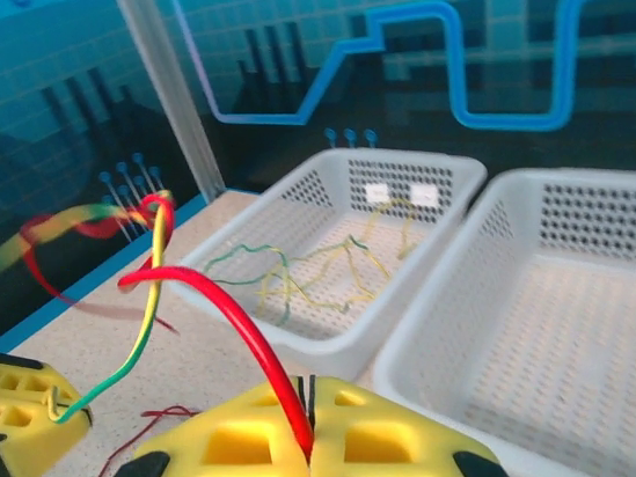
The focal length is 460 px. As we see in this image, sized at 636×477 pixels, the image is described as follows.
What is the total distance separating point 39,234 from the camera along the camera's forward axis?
735 millimetres

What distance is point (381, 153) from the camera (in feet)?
2.14

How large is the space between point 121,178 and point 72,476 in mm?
525

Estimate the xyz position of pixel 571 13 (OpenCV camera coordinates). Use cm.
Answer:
(24.7, -22.0, 44.4)

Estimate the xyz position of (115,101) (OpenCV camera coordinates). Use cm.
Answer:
(-36.1, -24.4, 78.8)

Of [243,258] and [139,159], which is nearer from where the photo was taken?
[243,258]

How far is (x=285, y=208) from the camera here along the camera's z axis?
0.65 meters

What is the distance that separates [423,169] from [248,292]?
0.944ft

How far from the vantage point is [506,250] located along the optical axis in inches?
20.34

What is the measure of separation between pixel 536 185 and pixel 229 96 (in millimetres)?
532

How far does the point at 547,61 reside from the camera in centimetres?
48.0

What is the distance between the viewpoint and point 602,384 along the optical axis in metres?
0.40

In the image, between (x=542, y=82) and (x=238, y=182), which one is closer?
(x=542, y=82)

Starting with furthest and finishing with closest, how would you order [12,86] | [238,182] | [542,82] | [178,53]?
[238,182]
[178,53]
[12,86]
[542,82]

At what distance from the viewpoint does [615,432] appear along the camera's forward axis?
1.201 feet

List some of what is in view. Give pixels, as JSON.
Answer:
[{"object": "thin red wire", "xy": [234, 323]}]

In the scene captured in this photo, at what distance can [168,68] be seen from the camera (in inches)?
32.78

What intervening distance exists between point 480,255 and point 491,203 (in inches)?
2.53
